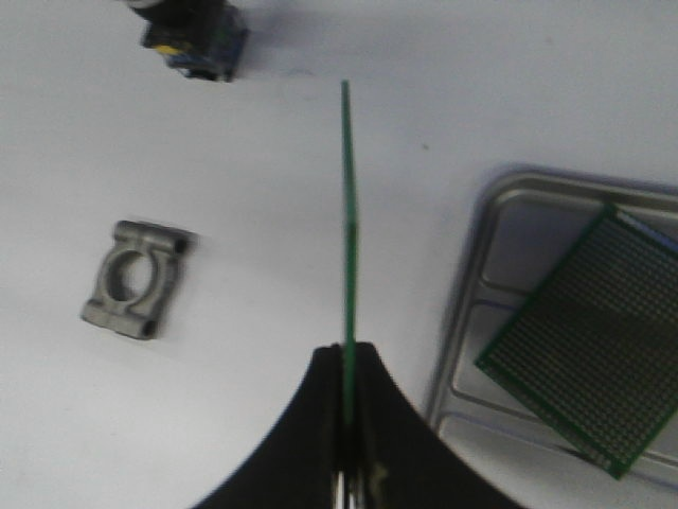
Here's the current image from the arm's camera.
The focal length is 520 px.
Question: What's the length of the vector from the point at (178, 129) to the point at (374, 121)? Measure in centimeters.
Answer: 10.0 centimetres.

Question: What's the distance from my viewpoint to the point at (231, 62)? Measure in centimeters.
Answer: 25.6 centimetres.

Question: The point at (374, 121) — depth? Measure in centimeters.
Answer: 22.7 centimetres.

Question: Check if the point at (269, 413) is closer to camera than the point at (178, 129). Return a boolean.
Answer: True

Question: From where this photo was taken, how far away is the point at (221, 323)? Measure in centimeters.
Answer: 22.9 centimetres.

Question: Estimate the camera's range to the point at (610, 467). Measure in centimeters.
Answer: 17.4 centimetres.

Question: Less than 17 centimetres between the lens and the point at (200, 56)? Return a boolean.
Answer: False

